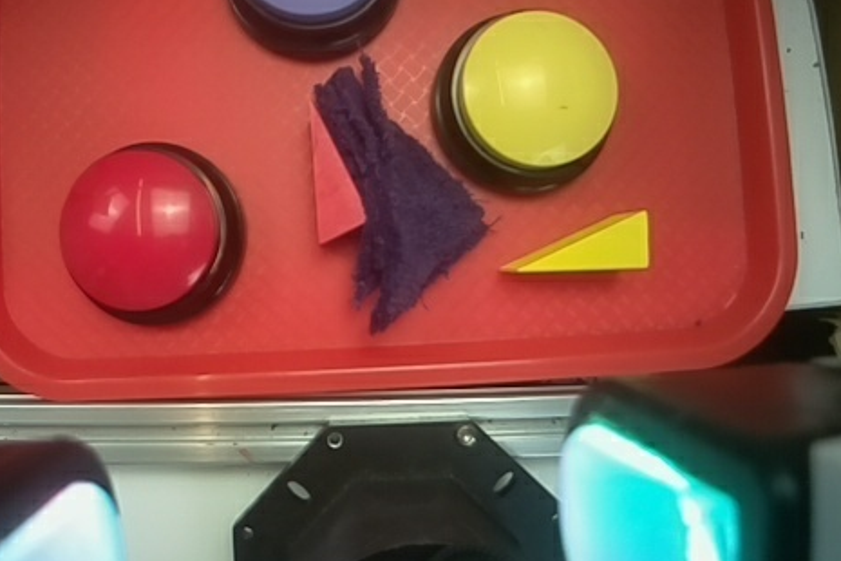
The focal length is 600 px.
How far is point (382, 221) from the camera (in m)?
0.257
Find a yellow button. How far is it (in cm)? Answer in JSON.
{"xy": [536, 91], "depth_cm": 25.7}
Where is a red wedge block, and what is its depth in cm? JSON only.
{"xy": [335, 192], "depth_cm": 26.2}
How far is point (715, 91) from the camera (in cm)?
29.7
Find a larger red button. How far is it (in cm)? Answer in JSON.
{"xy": [145, 225], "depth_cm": 25.1}
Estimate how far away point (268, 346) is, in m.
0.285
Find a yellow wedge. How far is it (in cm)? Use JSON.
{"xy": [586, 247], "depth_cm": 26.0}
